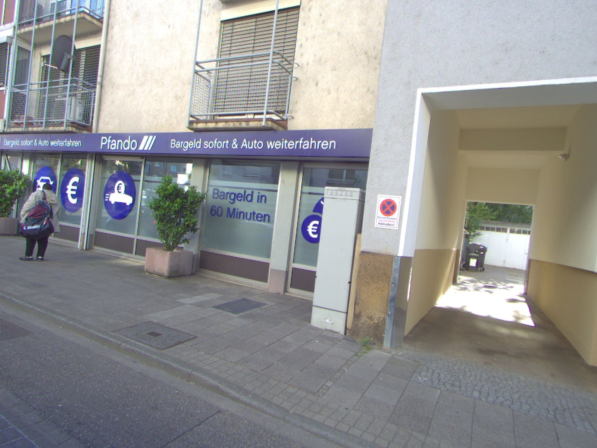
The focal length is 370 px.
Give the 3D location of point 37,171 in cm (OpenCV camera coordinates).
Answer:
(-798, -155, 1114)

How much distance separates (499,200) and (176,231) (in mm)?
11283

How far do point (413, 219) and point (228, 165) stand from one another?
5.52 m

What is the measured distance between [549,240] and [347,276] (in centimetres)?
711

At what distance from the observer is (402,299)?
459 centimetres

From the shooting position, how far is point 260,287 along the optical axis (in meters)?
7.19

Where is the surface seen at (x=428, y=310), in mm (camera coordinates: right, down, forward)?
(2553, 1645, 7245)

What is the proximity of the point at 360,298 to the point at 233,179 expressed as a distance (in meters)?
5.09

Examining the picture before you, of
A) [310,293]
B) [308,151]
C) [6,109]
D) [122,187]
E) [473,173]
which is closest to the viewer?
[308,151]

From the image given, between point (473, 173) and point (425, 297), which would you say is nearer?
point (425, 297)

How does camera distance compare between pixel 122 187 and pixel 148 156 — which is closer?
pixel 148 156

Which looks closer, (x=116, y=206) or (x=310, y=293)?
(x=310, y=293)

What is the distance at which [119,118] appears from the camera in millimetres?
9282

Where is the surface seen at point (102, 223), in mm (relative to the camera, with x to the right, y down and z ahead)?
(-5213, -26, 9674)

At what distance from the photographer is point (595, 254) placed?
5.17 m

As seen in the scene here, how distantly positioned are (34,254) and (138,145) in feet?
9.92

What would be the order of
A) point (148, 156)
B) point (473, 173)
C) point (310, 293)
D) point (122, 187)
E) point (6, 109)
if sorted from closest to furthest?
point (310, 293) < point (148, 156) < point (122, 187) < point (6, 109) < point (473, 173)

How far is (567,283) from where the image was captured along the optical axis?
7040 mm

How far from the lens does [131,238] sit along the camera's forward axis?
8932 millimetres

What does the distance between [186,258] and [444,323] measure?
504 cm

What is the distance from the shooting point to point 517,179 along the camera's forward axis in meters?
13.0

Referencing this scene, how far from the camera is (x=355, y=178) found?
339 inches

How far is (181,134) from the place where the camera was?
7.61 metres
